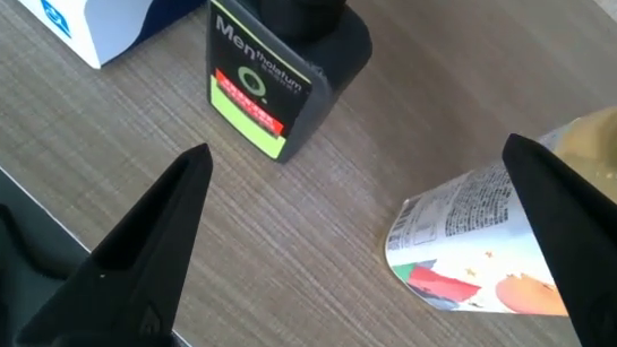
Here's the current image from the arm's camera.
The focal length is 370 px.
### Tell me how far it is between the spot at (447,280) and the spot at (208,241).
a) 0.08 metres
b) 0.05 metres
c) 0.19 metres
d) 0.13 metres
d)

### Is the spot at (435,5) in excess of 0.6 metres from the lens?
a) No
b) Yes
a)

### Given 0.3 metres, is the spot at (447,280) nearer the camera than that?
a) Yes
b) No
a)

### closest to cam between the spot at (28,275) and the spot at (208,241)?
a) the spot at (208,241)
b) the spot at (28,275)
a)

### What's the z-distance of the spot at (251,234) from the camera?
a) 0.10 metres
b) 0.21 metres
b)

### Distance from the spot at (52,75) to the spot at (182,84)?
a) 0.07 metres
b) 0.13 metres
a)

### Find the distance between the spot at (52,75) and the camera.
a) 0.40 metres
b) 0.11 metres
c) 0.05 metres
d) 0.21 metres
d)

